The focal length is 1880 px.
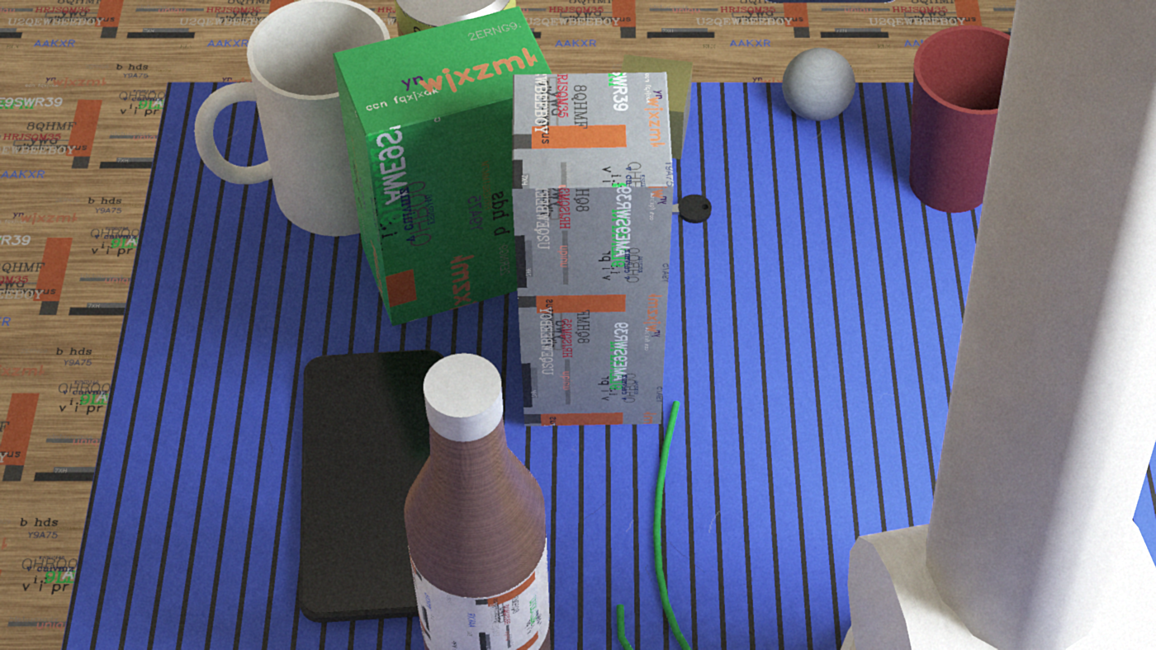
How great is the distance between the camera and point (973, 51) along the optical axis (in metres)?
1.045

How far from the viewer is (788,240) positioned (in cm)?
106.6

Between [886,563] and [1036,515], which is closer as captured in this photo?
[1036,515]

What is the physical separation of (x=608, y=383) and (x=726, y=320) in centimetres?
10.3

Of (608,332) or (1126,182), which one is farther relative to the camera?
(608,332)

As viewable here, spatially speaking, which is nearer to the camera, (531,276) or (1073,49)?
(1073,49)

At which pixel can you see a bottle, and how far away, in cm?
(476, 521), 76.9 cm

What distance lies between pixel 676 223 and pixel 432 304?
15.1 cm

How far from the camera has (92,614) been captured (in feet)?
3.041

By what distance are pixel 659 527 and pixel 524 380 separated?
0.331 ft

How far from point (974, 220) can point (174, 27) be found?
153.5cm

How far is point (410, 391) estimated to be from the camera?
99.6 cm

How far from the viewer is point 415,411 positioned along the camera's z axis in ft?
3.241

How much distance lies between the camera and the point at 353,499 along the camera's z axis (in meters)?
0.956

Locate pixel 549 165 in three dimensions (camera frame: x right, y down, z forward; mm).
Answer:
(-13, -72, 844)

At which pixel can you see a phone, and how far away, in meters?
[360,482], 0.962 meters

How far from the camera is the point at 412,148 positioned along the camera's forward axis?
3.034 feet

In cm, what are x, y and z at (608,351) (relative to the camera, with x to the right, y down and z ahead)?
(1.5, 1.3, 93.8)

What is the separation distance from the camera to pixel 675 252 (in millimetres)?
1061
